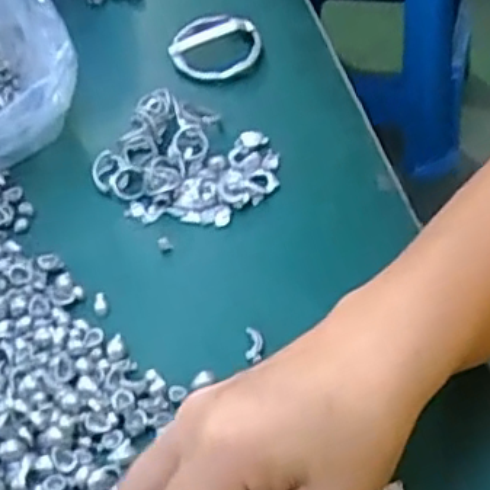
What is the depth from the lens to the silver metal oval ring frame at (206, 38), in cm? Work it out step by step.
Opposite edges: (167, 49), (262, 49)
Physical size across the view ≈ 6.2 cm
Apparent size = 262 - 167 = 95 px
Focal length ≈ 810 px
Depth = focal length * physical size / apparent size = 810 * 6.2 / 95 = 52.9 cm
